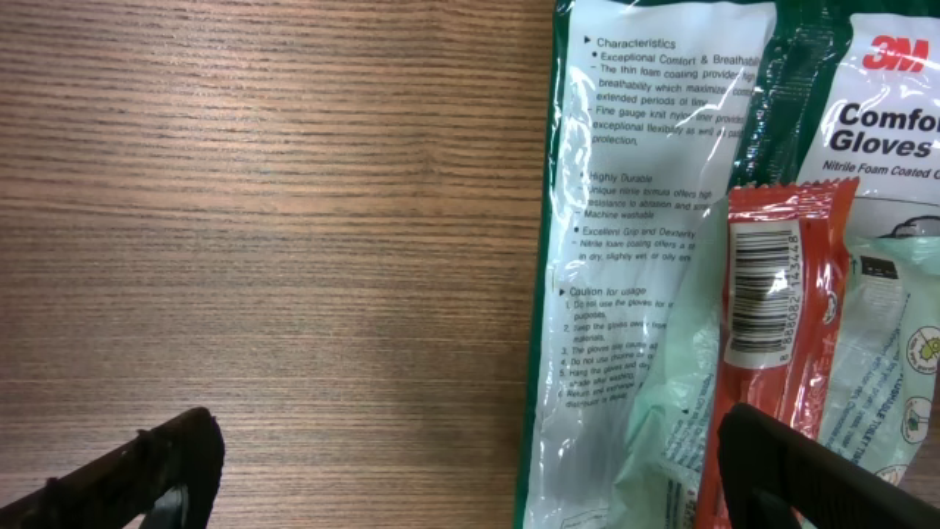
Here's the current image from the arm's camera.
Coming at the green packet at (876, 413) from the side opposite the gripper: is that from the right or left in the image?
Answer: right
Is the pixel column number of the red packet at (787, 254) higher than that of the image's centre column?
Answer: yes
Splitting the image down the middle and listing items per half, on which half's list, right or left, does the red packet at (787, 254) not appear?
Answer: left
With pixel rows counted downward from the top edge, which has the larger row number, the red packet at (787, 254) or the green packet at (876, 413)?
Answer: the green packet
